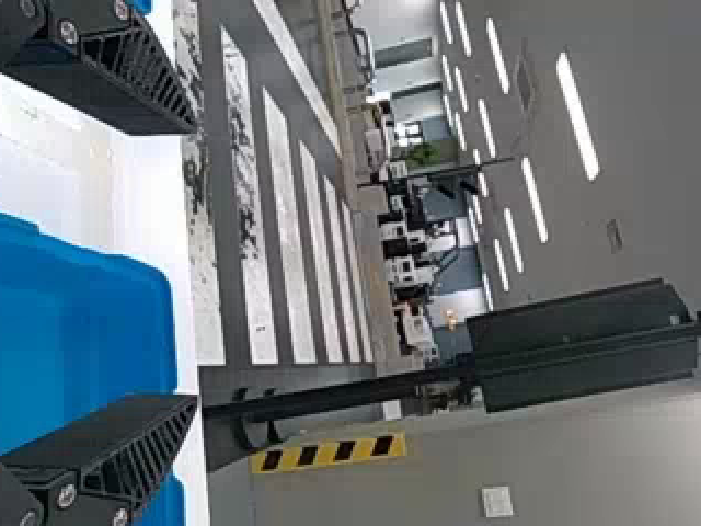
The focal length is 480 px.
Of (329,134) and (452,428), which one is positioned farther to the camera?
(329,134)

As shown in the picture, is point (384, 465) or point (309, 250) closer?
point (384, 465)

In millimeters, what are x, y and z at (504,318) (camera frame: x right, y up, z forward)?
(553, -199, 1678)

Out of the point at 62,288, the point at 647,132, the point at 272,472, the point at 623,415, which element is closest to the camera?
the point at 62,288

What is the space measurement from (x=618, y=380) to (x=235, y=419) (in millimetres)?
1717

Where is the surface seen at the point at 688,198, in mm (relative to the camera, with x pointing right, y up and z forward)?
(2158, 413, 2923)

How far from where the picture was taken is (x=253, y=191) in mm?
3226

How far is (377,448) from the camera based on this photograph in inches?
90.97

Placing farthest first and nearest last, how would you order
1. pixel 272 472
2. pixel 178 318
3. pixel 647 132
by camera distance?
pixel 647 132 → pixel 272 472 → pixel 178 318

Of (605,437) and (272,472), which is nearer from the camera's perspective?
(605,437)

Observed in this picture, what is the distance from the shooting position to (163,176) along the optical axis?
2.190 feet

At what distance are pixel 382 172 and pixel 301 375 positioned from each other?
16.487 feet

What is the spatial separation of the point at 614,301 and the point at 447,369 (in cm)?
62.9

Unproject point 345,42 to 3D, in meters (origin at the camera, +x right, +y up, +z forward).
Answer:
(-0.083, 3.651, 7.841)

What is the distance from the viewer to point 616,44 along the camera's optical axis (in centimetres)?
352.4

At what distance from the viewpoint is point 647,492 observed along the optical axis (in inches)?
79.20

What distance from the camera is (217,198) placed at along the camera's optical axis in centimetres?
266.2

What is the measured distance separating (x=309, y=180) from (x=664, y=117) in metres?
3.147

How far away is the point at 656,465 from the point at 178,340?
224.1cm

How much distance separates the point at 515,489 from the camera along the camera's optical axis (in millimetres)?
2131

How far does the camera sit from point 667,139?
3.060 meters

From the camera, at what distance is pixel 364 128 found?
786.7cm

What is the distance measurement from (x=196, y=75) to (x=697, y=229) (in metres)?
3.150
